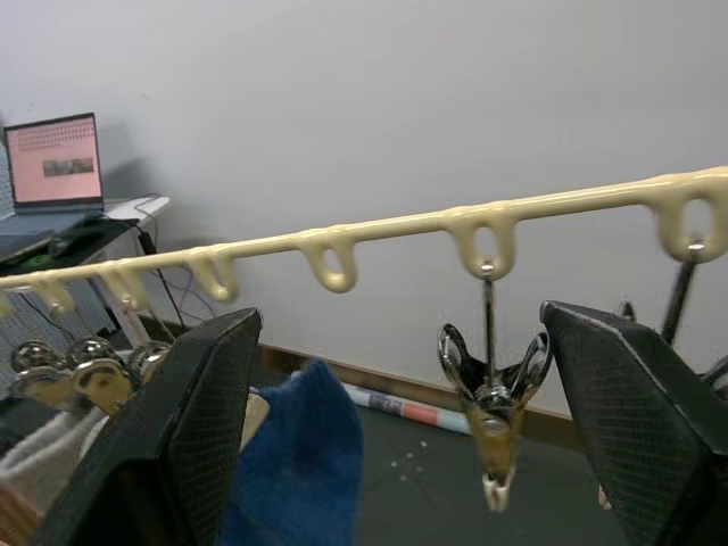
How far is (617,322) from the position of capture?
8.2cm

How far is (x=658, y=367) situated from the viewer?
0.224ft

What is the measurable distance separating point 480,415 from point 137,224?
999mm

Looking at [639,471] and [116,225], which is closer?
[639,471]

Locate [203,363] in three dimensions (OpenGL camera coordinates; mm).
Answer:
(-27, -16, -73)

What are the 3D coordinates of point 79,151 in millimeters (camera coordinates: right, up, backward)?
(-691, 284, -1063)

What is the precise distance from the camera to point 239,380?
87mm

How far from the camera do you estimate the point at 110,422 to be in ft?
0.211

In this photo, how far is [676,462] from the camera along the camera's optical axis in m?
0.062

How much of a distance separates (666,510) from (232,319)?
0.275 ft

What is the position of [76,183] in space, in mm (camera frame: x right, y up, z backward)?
(-706, 209, -1077)

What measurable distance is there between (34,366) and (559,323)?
17.4 centimetres

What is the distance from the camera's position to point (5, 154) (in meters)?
1.241

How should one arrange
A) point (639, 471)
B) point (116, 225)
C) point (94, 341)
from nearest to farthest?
point (639, 471)
point (94, 341)
point (116, 225)

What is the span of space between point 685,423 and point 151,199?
115.7 centimetres

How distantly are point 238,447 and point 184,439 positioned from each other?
0.023m

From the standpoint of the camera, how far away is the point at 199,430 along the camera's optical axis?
6.8 centimetres

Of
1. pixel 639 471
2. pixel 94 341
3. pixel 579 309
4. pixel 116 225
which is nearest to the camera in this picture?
pixel 639 471

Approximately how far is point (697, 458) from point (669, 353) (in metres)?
0.017

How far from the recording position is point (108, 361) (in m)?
0.163

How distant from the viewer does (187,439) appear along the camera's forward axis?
0.064 meters
